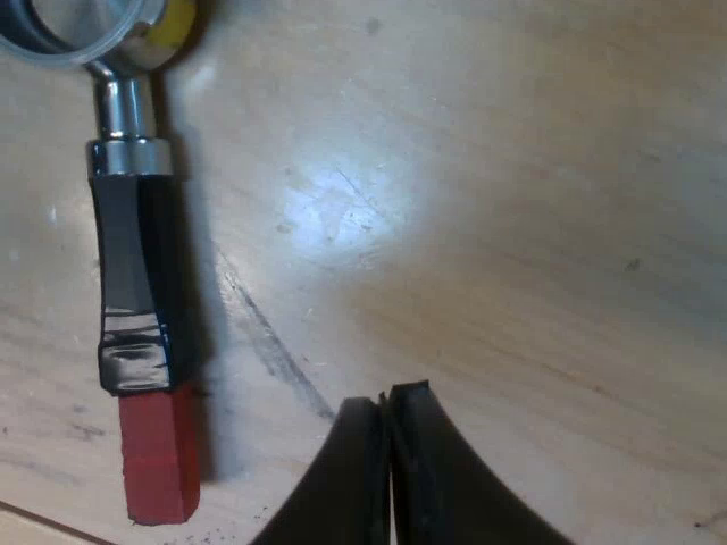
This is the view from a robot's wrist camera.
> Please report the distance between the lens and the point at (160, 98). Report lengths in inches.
9.2 inches
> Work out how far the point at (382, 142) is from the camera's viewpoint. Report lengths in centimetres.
23.0 centimetres
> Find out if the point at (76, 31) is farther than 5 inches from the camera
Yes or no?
yes
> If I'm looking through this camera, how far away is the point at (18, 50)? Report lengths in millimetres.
199 millimetres
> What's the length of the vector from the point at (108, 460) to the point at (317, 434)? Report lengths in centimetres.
8.1 centimetres
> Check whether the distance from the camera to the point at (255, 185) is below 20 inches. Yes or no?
yes
